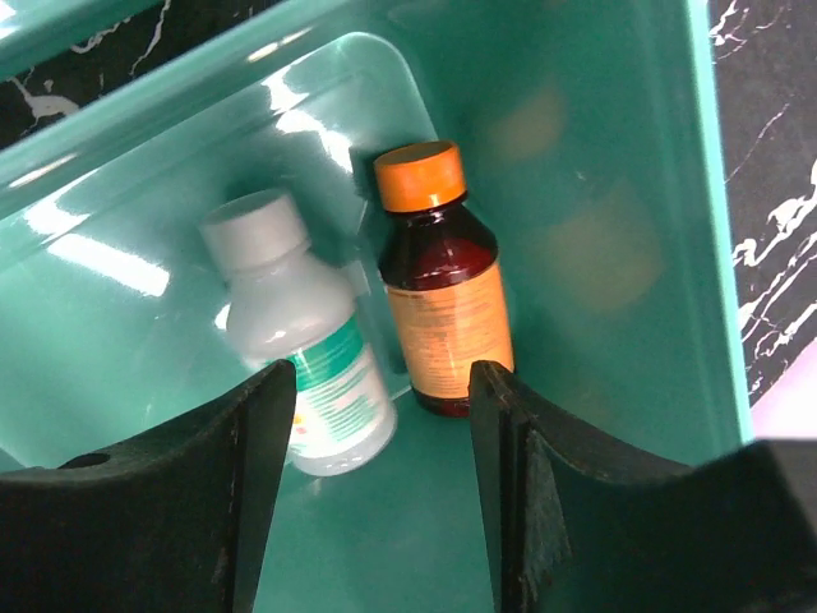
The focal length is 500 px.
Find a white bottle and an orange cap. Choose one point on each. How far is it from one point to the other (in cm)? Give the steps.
White bottle: pixel (294, 303), depth ≈ 16.3 cm
Orange cap: pixel (421, 178), depth ≈ 16.2 cm
Gap in the image plane ≈ 5.8 cm
Depth gap = 16.3 - 16.2 = 0.1 cm
Distance = sqrt(gap in the image plane^2 + depth gap^2) = sqrt(5.8^2 + 0.1^2) = 5.8 cm
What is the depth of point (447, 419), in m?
0.212
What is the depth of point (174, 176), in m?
0.170
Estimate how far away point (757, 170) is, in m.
0.251
